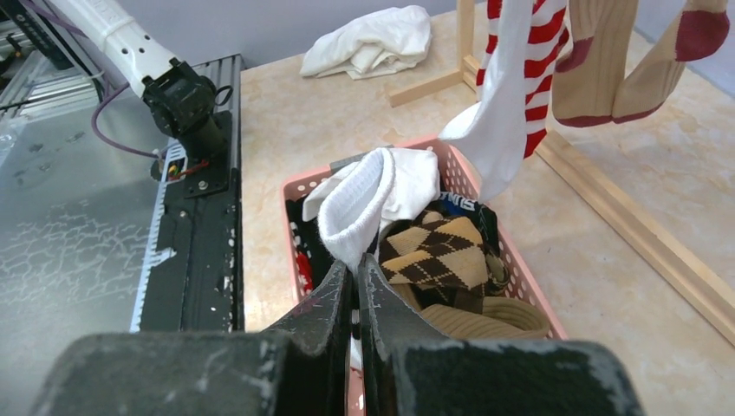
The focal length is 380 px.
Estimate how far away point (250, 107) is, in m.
0.696
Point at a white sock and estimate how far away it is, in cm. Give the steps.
Location: (347, 218)
Opposite edges: (333, 190), (381, 217)
Size in pixels = √((381 - 333)² + (217 - 190)²) = 55 px
Actual size ≈ 2.2 cm
Depth = focal length × actual size / size in pixels = 380 × 2.2 / 55 = 15.2 cm
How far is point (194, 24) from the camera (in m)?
0.759
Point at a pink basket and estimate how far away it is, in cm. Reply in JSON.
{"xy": [524, 289], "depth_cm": 33.1}
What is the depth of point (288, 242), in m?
0.391
